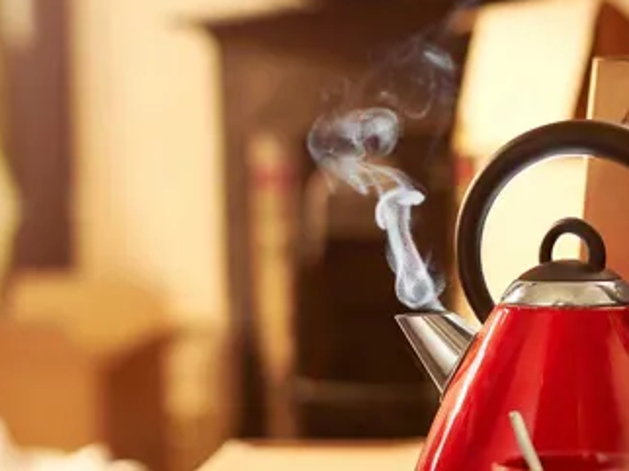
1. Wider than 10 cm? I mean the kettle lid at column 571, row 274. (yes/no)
No
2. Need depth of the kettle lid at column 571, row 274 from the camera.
Measured from the camera, the kettle lid at column 571, row 274 is 141.4 cm away.
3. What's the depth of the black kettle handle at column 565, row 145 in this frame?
In camera coordinates, the black kettle handle at column 565, row 145 has a depth of 138.9 cm.
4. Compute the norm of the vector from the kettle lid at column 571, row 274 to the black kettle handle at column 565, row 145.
The estimated distance from the black kettle handle at column 565, row 145 to the kettle lid at column 571, row 274 is 8.8 cm.
